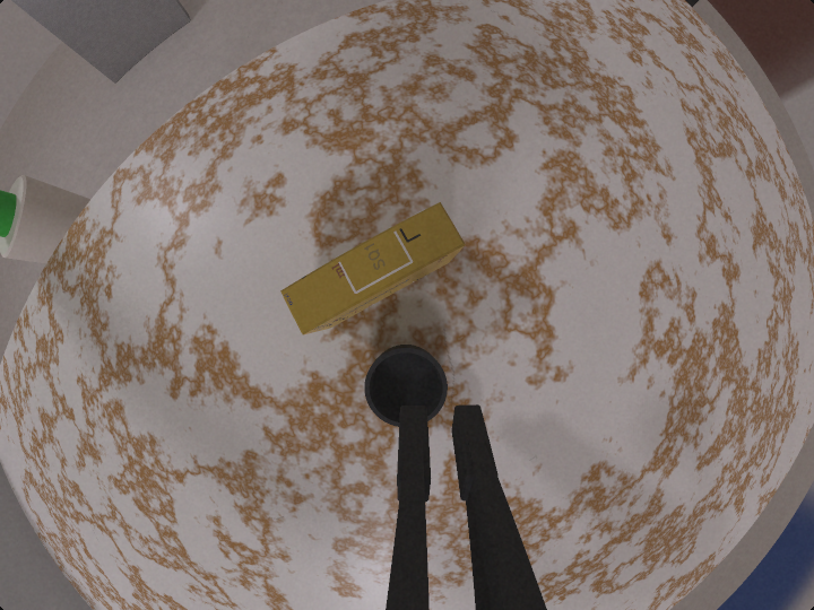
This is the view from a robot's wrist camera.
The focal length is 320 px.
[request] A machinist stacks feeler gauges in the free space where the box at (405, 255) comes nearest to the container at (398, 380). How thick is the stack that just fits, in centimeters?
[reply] 2.0 centimeters.
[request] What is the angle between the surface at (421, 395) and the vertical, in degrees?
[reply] 90°.
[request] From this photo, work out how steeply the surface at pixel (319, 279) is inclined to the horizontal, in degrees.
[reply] 0°.
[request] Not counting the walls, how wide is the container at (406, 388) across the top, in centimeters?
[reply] 3.0 centimeters.
